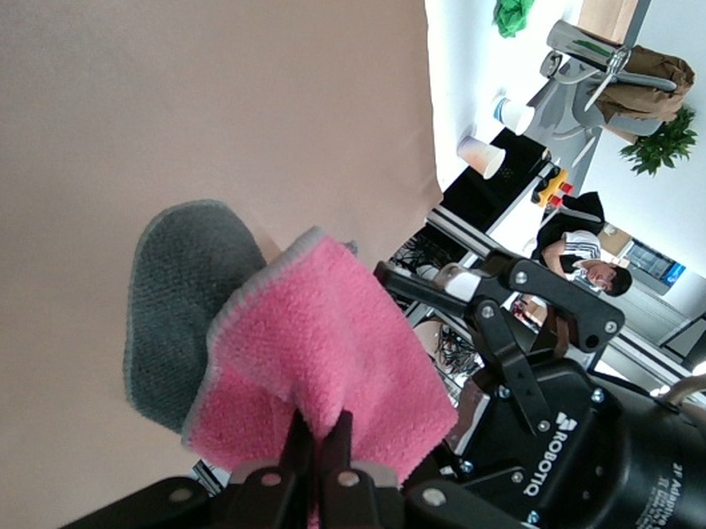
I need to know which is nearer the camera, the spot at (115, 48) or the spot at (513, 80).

the spot at (115, 48)

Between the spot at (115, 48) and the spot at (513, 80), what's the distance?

0.934 metres

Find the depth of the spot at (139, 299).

0.157 metres

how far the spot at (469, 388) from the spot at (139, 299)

0.156 metres

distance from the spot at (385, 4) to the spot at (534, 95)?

0.754 metres

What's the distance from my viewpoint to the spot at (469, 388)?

0.244 metres

